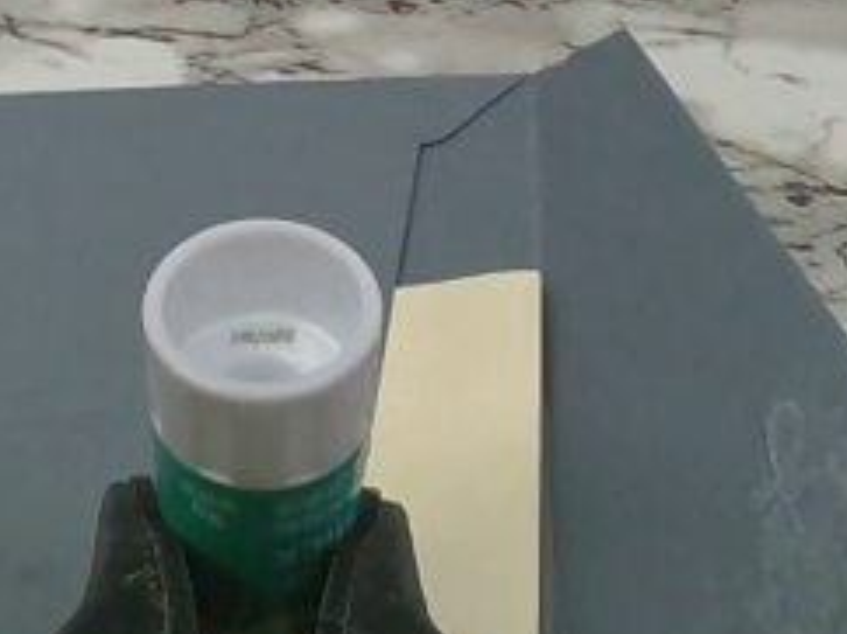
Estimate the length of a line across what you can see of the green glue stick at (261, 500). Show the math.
Actual size ≈ 1.8 cm
Edge pixels: (159, 500), (358, 500)
Apparent size = 358 − 159 = 199 px
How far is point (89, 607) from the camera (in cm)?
11.0
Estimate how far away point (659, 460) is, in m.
0.178
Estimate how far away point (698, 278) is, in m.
0.192
